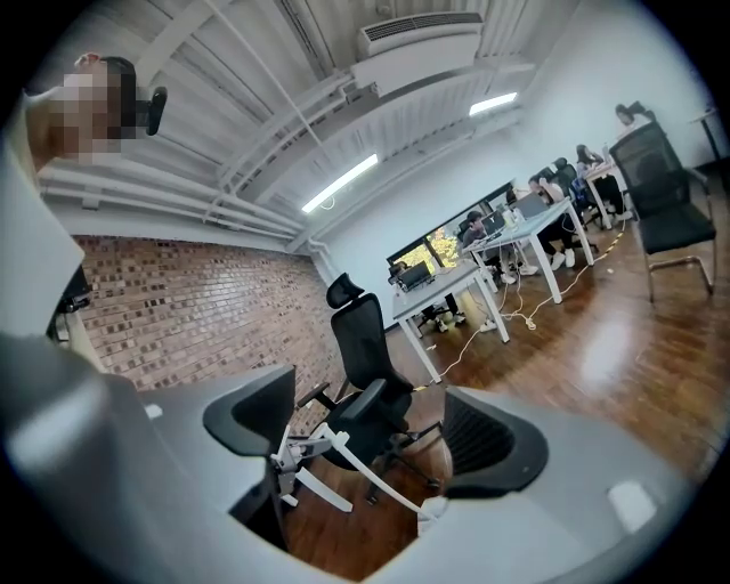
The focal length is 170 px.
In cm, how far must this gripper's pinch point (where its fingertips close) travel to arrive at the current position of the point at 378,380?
65.6

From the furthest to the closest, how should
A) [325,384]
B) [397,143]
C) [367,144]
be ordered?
1. [397,143]
2. [367,144]
3. [325,384]

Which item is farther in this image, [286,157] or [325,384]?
[286,157]

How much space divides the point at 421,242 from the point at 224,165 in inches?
131.18

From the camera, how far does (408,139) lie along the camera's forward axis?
250.7 cm

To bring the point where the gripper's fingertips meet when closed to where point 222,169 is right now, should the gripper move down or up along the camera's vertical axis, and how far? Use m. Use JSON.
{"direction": "up", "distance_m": 1.210}

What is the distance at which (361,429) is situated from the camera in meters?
0.661

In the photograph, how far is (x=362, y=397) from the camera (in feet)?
1.937

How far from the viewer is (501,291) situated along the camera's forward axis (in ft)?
6.663

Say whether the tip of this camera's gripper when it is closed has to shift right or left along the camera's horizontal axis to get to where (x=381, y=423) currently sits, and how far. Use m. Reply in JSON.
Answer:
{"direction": "right", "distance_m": 0.070}

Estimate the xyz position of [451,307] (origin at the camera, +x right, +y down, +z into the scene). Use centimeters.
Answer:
(112.1, 27.0, 216.7)

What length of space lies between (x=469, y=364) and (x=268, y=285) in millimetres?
2338

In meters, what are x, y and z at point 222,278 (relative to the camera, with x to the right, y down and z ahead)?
(-1.414, -0.082, 1.401)

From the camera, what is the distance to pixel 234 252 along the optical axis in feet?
5.597

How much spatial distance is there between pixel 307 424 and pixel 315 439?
1489 mm

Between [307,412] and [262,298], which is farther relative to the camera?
[262,298]

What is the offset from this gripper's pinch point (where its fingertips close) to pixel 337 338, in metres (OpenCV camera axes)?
(-0.206, 0.306, 1.070)

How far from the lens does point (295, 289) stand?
8.271 ft

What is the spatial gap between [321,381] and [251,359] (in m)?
0.893

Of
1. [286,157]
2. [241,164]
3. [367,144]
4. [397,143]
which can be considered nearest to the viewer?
[241,164]

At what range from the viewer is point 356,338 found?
1025 millimetres

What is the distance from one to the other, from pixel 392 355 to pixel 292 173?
2697 mm

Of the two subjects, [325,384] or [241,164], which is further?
[241,164]

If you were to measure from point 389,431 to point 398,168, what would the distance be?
3.229m

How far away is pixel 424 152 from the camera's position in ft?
7.761

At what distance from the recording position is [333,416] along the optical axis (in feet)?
2.783

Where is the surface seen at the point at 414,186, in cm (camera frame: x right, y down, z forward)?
(94.7, -202.0, 310.5)
